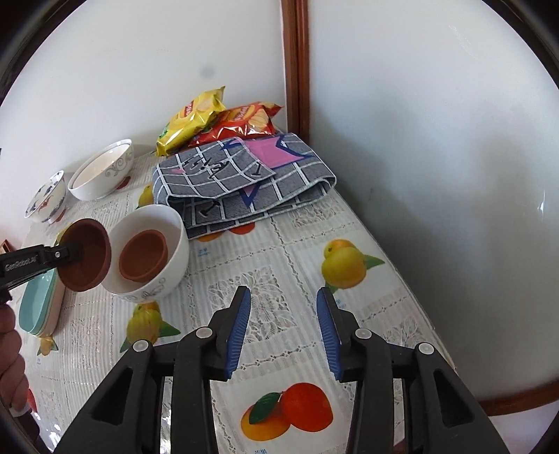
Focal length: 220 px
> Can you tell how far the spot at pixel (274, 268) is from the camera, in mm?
239 mm
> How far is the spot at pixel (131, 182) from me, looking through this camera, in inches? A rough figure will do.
15 in
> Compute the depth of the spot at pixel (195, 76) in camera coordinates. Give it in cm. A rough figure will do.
39 cm
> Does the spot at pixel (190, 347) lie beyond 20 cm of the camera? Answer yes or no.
no
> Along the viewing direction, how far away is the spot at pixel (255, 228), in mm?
277 mm
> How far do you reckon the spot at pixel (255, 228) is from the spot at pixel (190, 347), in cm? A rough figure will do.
22 cm
